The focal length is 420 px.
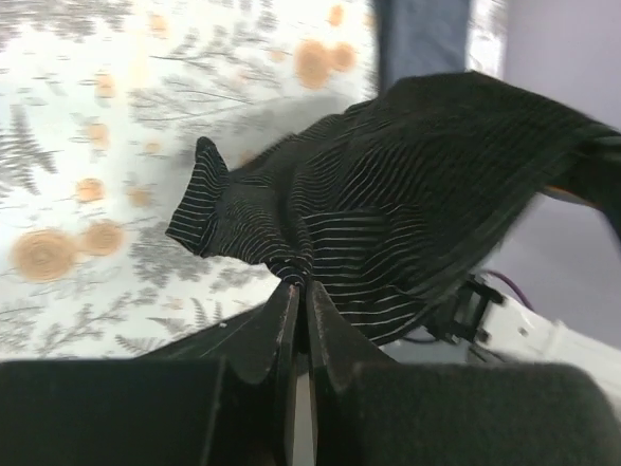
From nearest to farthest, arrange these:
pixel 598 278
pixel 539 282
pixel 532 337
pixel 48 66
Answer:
1. pixel 48 66
2. pixel 532 337
3. pixel 598 278
4. pixel 539 282

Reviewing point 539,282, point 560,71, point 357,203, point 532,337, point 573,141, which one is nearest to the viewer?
point 573,141

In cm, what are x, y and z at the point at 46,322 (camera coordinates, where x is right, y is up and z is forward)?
(-20.1, -6.8, 31.0)

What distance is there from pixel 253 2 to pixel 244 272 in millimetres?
246

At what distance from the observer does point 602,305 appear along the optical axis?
0.658 m

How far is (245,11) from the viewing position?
13.81 inches

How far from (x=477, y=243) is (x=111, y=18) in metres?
0.287

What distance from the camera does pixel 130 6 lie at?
0.295 m

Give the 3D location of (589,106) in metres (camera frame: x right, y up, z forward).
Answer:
(0.402, 0.182, 0.597)

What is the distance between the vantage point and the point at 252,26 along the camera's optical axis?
1.174 ft

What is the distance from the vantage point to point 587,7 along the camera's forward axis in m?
0.567

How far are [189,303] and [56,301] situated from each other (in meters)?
0.112

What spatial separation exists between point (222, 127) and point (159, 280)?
14.5 centimetres

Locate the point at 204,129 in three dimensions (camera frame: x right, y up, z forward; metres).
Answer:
(-0.090, 0.088, 0.354)

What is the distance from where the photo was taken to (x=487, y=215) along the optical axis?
6.20 inches

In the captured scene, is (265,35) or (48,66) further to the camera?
(265,35)

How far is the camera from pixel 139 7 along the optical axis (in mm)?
298

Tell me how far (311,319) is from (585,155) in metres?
0.113

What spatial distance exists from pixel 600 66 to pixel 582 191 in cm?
56.5

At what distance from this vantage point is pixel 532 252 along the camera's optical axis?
0.727m

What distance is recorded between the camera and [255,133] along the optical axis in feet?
1.269

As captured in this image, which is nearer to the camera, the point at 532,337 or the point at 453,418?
the point at 453,418

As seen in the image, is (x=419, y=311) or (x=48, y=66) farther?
(x=48, y=66)
